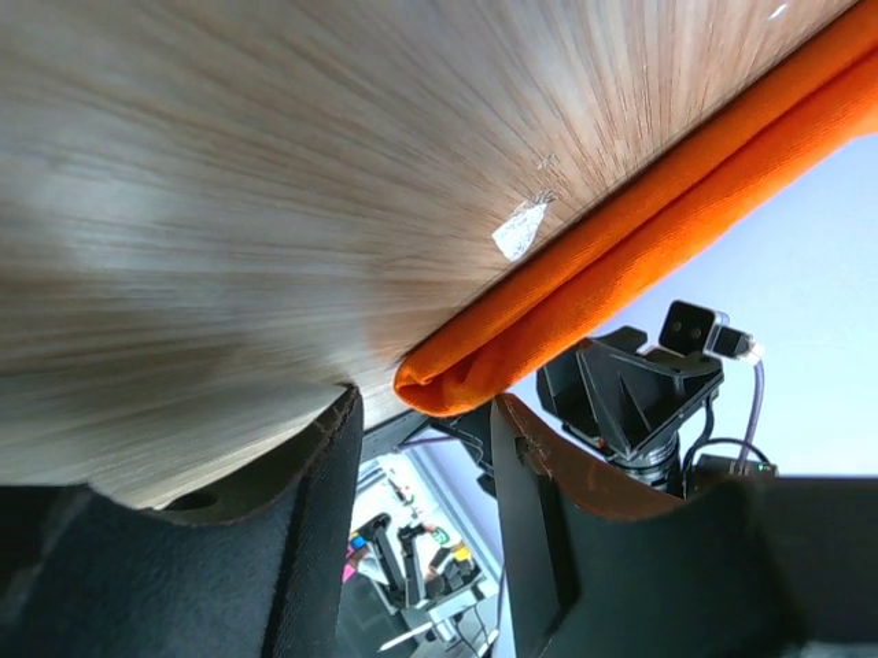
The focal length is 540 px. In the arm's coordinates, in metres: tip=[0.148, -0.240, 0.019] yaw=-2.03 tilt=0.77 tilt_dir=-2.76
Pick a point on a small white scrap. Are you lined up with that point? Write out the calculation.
Small white scrap: at (513, 239)
Where the gripper would land if lowered straight down: (407, 369)
Error right in the image ≈ 0.030 m
Error up in the image ≈ 0.048 m
Image right, in the arm's axes = (cos(yaw), sin(yaw)) = (cos(-2.03), sin(-2.03)) = (-0.443, -0.896)
Image up, in the arm's axes = (-sin(yaw), cos(yaw)) = (0.896, -0.443)
Move = error right × image right + error up × image up = 0.030 × (-0.443, -0.896) + 0.048 × (0.896, -0.443) = (0.030, -0.048) m
Target = tip + move = (0.148, -0.240) + (0.030, -0.048) = (0.178, -0.288) m
Length of the move = √(0.030² + (-0.048)²) = 0.057 m
Lined up (within 0.02 m)? 0.057 ≥ 0.02, so no
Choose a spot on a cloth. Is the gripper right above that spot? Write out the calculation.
Cloth: at (815, 103)
Where the gripper would land if lowered straight down: (407, 369)
Error right in the image ≈ 0.097 m
Error up in the image ≈ 0.054 m
Image right, in the arm's axes = (cos(yaw), sin(yaw)) = (cos(-2.03), sin(-2.03)) = (-0.443, -0.896)
Image up, in the arm's axes = (-sin(yaw), cos(yaw)) = (0.896, -0.443)
Move = error right × image right + error up × image up = 0.097 × (-0.443, -0.896) + 0.054 × (0.896, -0.443) = (0.005, -0.111) m
Target = tip + move = (0.148, -0.240) + (0.005, -0.111) = (0.153, -0.351) m
Length of the move = √(0.005² + (-0.111)²) = 0.111 m
Lined up (within 0.02 m)? 0.111 ≥ 0.02, so no
